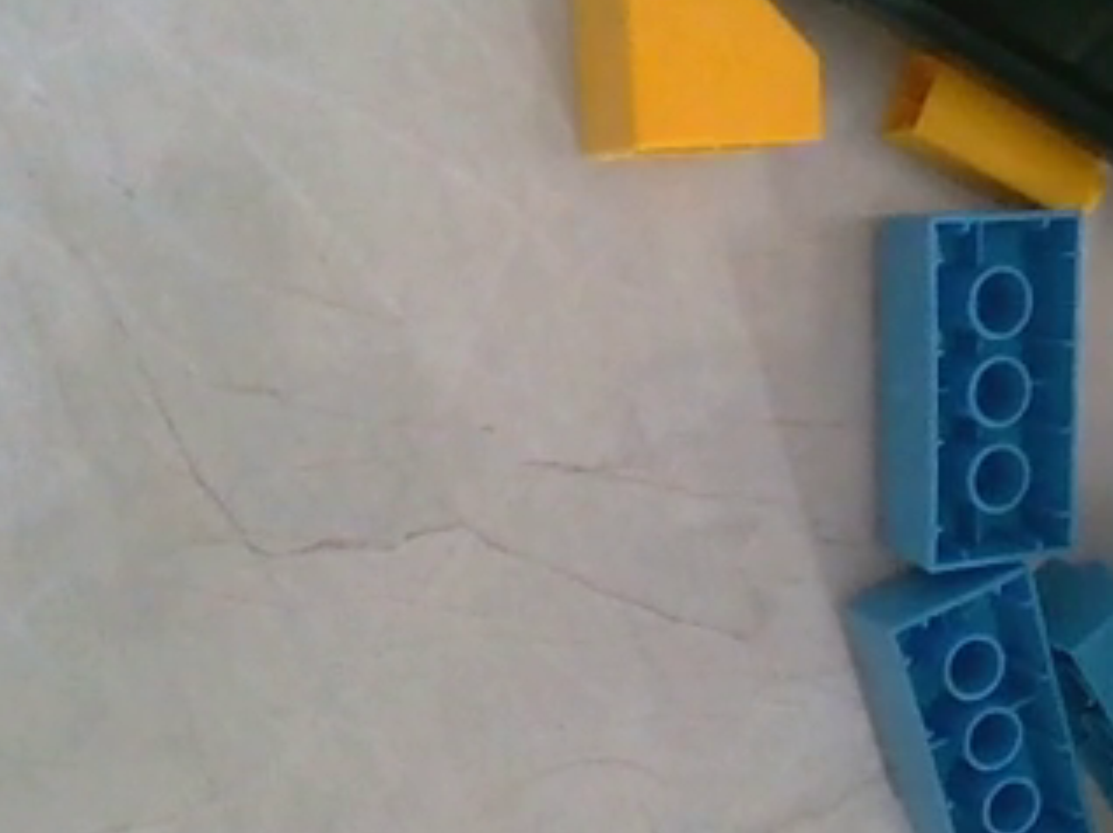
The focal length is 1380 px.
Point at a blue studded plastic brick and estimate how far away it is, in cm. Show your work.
Pixel: (974, 288)
Endpoints: (978, 215), (978, 561)
Size in pixels = 561 - 215 = 346 px
Physical size ≈ 6.3 cm
Distance from the camera = focal length × physical size / size in pixels = 1380 × 6.3 / 346 = 25.1 cm
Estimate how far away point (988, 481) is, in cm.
26.2
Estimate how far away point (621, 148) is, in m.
0.22
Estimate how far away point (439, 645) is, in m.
0.25
